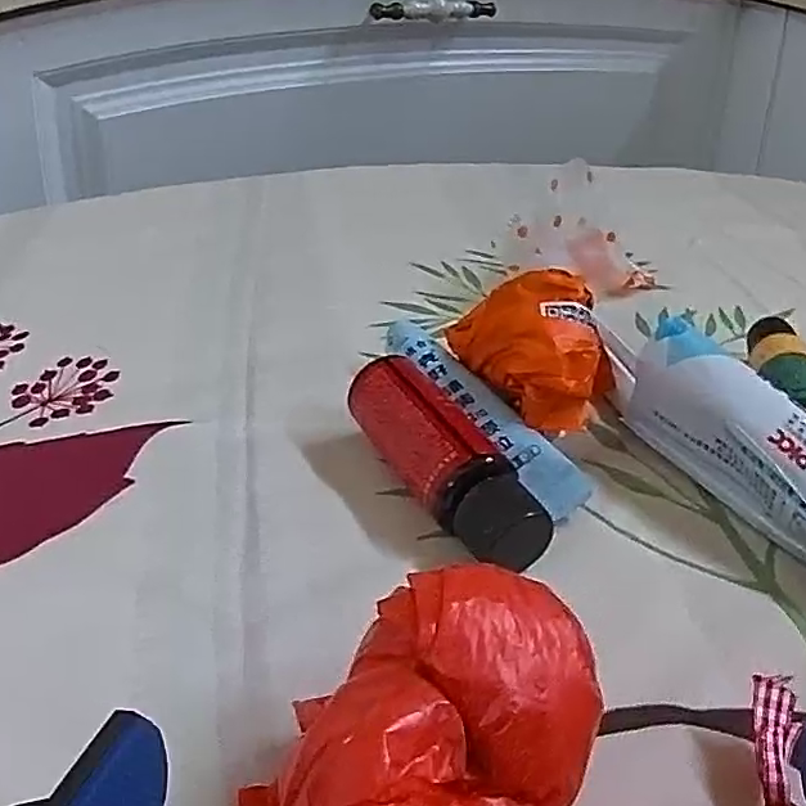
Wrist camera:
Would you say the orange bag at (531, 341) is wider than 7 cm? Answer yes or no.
No.
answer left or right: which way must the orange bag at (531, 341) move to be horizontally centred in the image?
Left.
